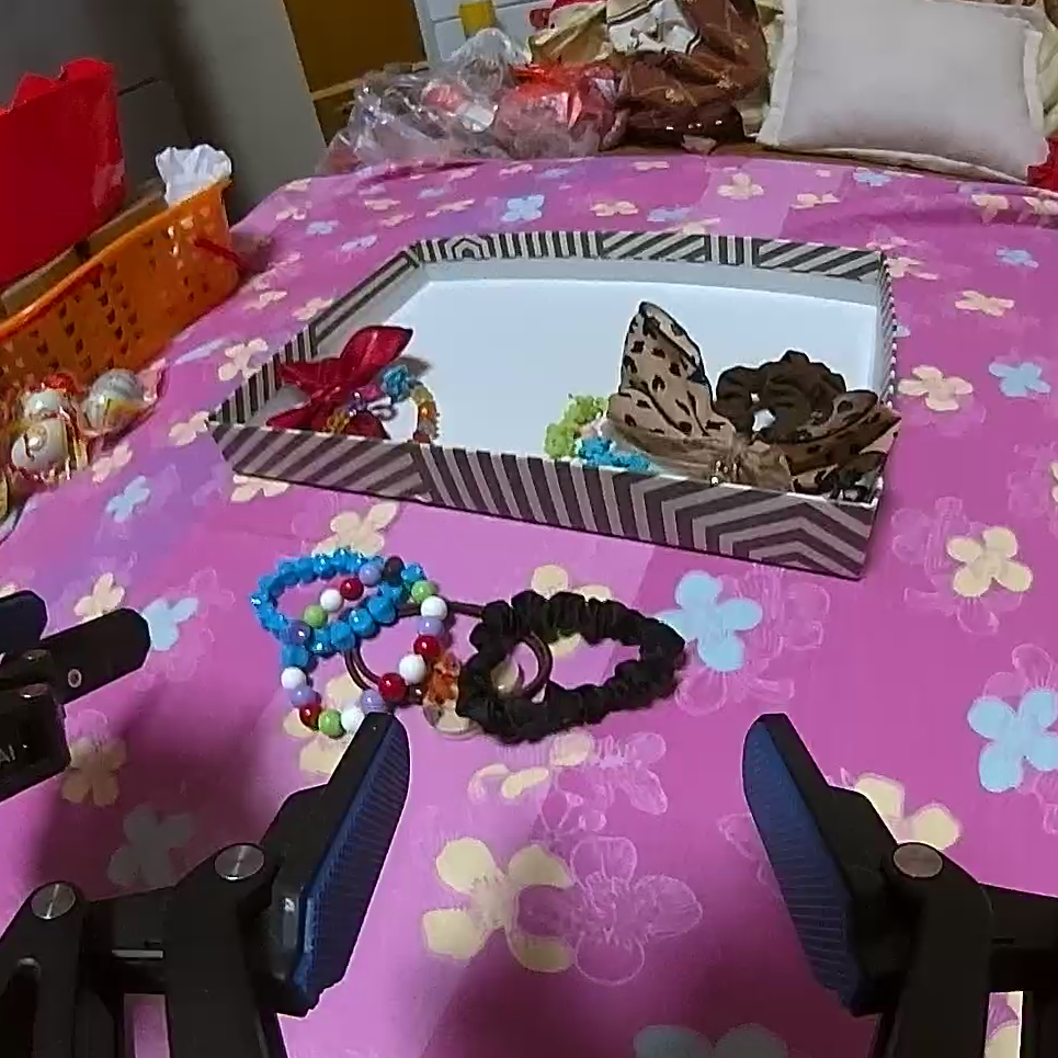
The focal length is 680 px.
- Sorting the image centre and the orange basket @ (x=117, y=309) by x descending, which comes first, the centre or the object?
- The centre.
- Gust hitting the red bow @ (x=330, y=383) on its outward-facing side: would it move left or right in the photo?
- Right.
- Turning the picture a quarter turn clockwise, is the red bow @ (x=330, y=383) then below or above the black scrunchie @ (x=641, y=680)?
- Above.
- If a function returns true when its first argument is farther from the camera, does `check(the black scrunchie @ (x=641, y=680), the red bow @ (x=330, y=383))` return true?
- No.
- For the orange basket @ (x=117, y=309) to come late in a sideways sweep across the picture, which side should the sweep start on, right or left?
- Right.
